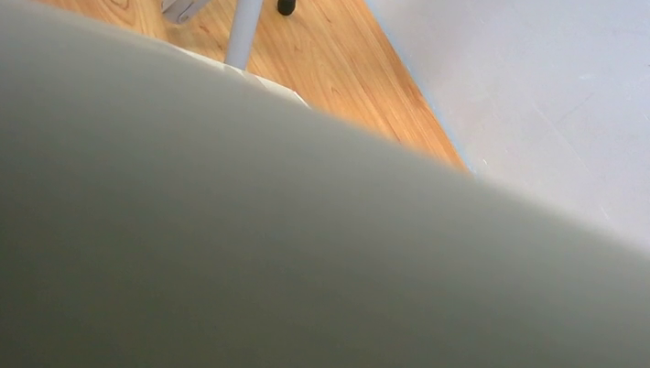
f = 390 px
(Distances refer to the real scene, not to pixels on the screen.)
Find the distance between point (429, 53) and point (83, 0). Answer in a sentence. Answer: The actual distance between point (429, 53) and point (83, 0) is close to 37.5cm.
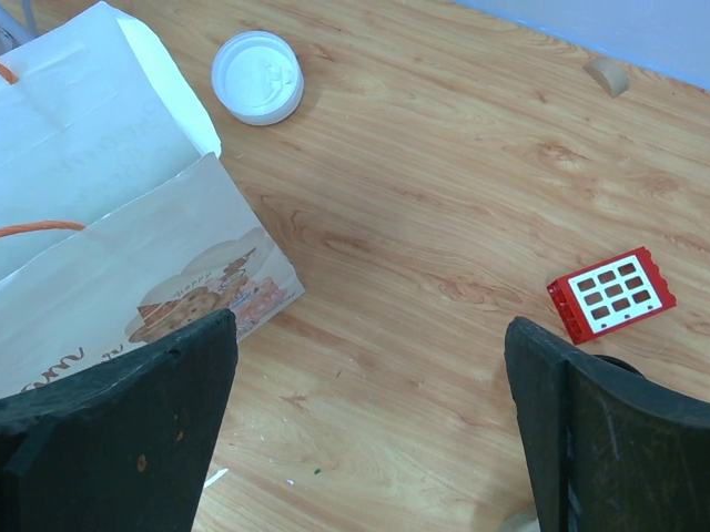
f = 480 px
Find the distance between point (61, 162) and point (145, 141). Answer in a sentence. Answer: The actual distance between point (61, 162) and point (145, 141) is close to 5.4cm.
